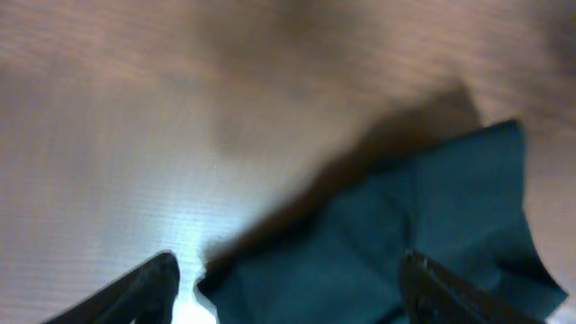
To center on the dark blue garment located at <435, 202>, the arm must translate right.
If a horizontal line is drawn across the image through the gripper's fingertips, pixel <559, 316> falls below it.
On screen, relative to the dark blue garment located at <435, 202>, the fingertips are lower.
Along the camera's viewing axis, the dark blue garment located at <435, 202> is 18.3 centimetres out.
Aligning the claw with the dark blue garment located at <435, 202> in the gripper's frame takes 9.2 centimetres to the right and 3.1 centimetres down.
